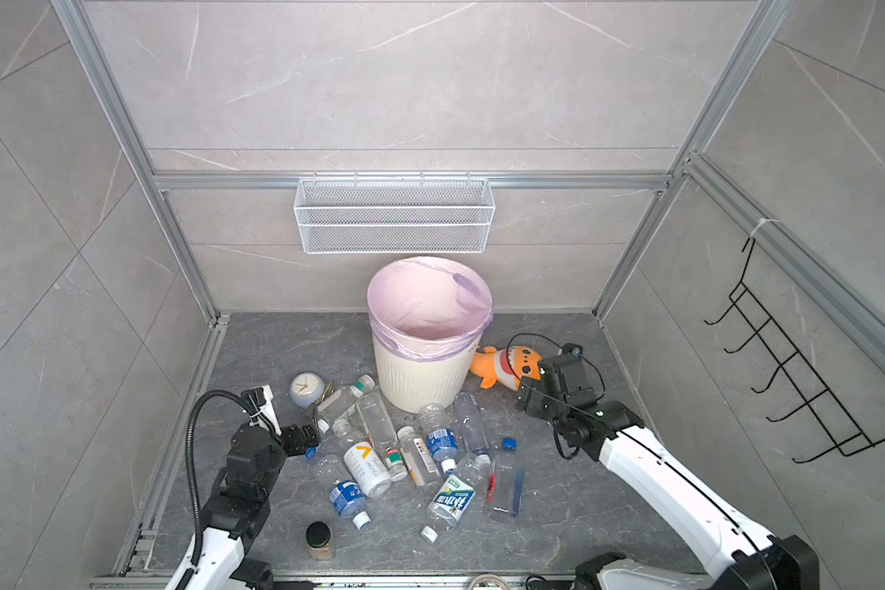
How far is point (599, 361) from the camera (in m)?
1.122
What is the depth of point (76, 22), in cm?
69.5
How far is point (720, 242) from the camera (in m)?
0.848
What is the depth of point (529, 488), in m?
0.896
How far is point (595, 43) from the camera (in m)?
0.747
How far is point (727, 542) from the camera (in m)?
0.421
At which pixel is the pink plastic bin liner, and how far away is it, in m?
(422, 309), 1.029 m
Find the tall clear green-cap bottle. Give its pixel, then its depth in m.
(372, 409), 1.014 m
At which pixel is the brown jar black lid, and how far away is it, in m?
(317, 534), 0.738 m
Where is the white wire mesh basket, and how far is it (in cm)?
(327, 222), 95.2 cm
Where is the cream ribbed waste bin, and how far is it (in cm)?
(405, 382), 90.0 cm
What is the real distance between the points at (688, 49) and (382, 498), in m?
1.052
